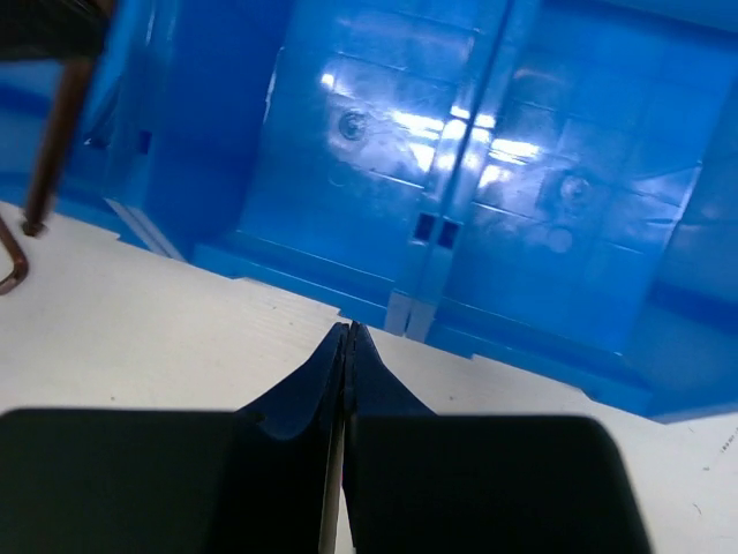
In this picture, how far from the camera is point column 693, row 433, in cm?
29.8 cm
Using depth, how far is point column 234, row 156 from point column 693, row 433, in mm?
354 mm
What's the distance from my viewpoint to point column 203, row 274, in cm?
34.0 cm
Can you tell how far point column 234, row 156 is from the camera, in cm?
29.0 cm
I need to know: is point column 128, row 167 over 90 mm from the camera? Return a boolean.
true
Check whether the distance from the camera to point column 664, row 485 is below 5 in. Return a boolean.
false
